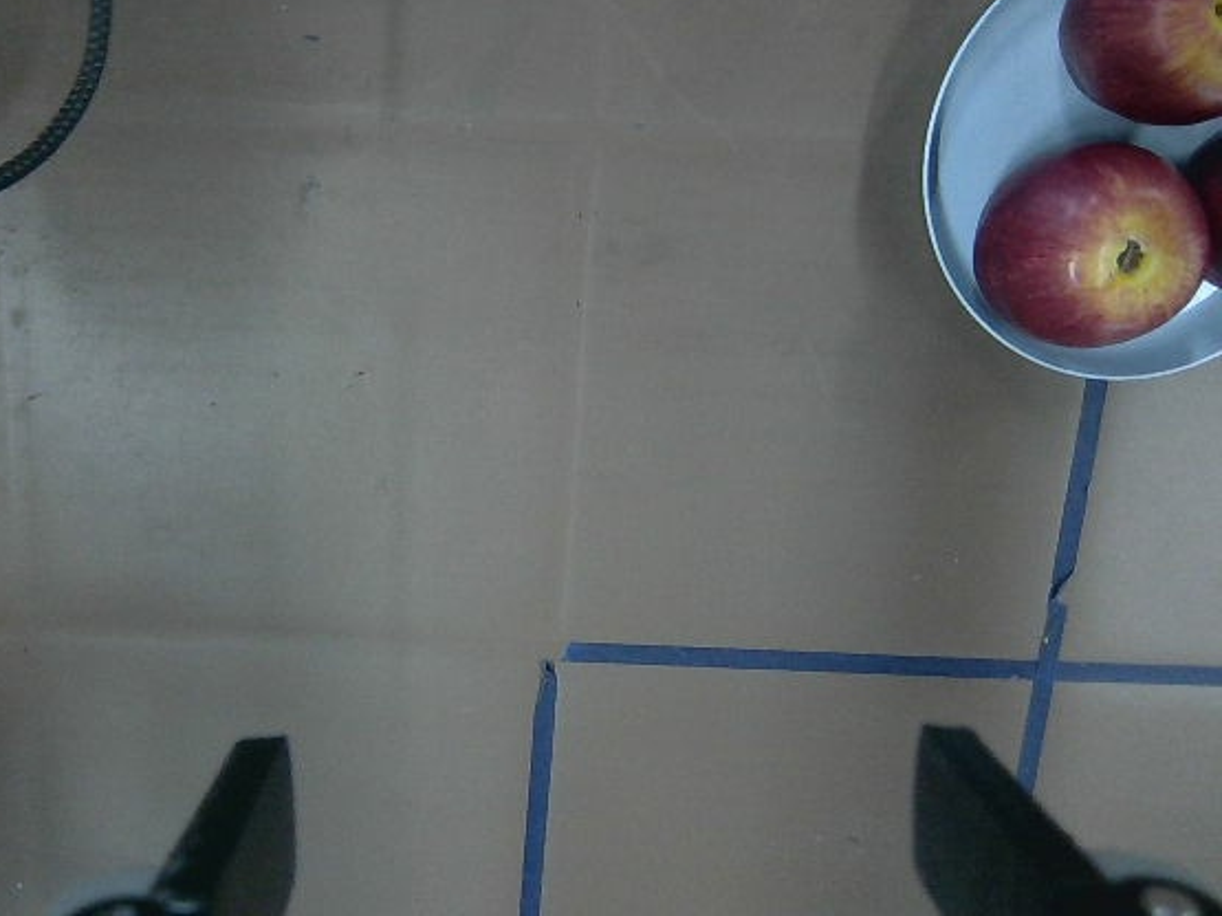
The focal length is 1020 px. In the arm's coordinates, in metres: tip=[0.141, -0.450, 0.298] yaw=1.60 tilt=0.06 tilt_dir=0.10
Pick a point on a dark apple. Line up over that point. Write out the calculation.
Dark apple: pixel (1093, 249)
Spot straight below the gripper: (548, 419)
Gap right in the picture ≈ 0.200 m
Gap up in the picture ≈ 0.072 m
Picture right, in the arm's axes = (cos(yaw), sin(yaw)) = (cos(1.60), sin(1.60)) = (-0.029, 1.000)
Picture up, in the arm's axes = (-sin(yaw), cos(yaw)) = (-1.000, -0.029)
Move = gap right · picture right + gap up · picture up = 0.200 · (-0.029, 1.000) + 0.072 · (-1.000, -0.029) = (-0.078, 0.198) m
Target = tip + move = (0.141, -0.450) + (-0.078, 0.198) = (0.063, -0.252) m
Length of the move = √((-0.078)² + 0.198²) = 0.213 m
Already lined up (within 0.02 m)? 0.213 ≥ 0.02, so no
